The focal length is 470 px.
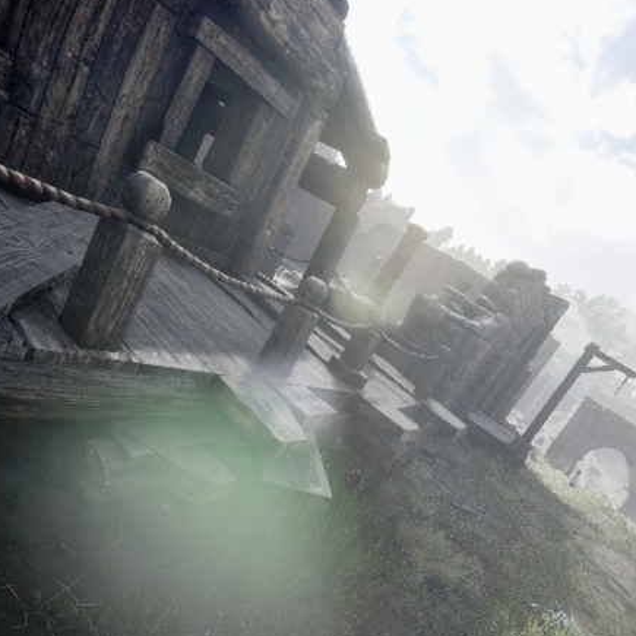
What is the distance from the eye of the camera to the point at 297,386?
353 cm

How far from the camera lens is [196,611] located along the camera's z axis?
3.67m

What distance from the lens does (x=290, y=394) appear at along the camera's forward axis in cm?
326

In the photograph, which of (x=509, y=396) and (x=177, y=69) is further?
(x=509, y=396)

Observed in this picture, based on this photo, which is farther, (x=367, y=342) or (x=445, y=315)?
(x=445, y=315)

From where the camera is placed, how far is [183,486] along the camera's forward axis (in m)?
2.52

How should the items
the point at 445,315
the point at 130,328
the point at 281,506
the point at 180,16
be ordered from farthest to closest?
the point at 445,315 > the point at 281,506 > the point at 180,16 > the point at 130,328

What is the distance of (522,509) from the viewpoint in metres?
11.0

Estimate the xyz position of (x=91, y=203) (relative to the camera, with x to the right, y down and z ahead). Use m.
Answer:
(-0.90, -0.45, 1.93)

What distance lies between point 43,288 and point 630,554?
629 inches

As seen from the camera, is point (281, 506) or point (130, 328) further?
point (281, 506)

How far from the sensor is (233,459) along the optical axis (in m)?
3.22

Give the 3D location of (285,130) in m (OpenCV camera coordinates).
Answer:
(-0.35, -2.09, 5.41)

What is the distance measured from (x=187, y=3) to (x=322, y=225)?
29.2m

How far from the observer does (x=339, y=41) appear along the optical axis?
541 centimetres

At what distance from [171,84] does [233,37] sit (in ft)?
2.54

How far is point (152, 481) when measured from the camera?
8.64 feet

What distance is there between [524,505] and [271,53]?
11.7 m

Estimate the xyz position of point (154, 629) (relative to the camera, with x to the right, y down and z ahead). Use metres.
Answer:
(-1.12, 2.15, 3.16)

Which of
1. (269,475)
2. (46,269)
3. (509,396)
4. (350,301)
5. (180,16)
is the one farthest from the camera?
(509,396)

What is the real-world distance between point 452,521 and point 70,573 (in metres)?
6.31

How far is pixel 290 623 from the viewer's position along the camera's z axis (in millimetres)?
4006

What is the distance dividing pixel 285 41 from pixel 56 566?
4.98 meters
